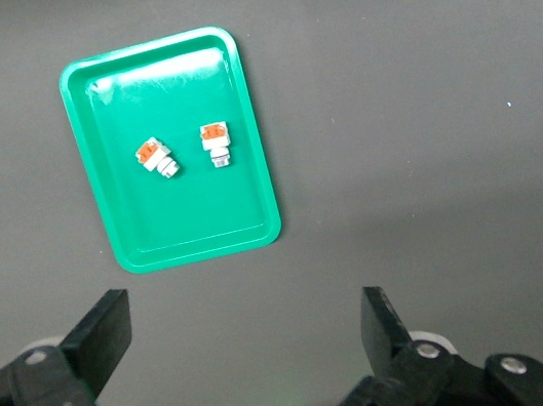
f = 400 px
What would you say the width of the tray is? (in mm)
263
